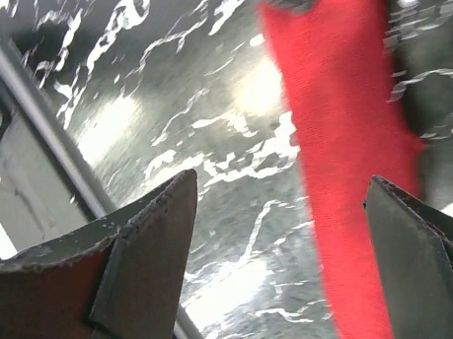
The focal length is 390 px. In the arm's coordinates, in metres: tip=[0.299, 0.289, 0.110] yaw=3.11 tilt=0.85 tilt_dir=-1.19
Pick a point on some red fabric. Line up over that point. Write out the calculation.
Red fabric: at (335, 64)
Where the gripper would land: (321, 159)
Error right in the picture ≈ 0.009 m
Error up in the picture ≈ 0.047 m
Picture right, in the arm's axes = (cos(yaw), sin(yaw)) = (cos(3.11), sin(3.11)) = (-1.000, 0.032)
Picture up, in the arm's axes = (-sin(yaw), cos(yaw)) = (-0.032, -1.000)
Move = error right * picture right + error up * picture up = 0.009 * (-1.000, 0.032) + 0.047 * (-0.032, -1.000) = (-0.011, -0.047) m
Target = tip + move = (0.299, 0.289) + (-0.011, -0.047) = (0.288, 0.242) m
Distance to move = sqrt((-0.011)^2 + (-0.047)^2) = 0.048 m
Lined up before the move (within 0.02 m)? 0.048 >= 0.02, so no
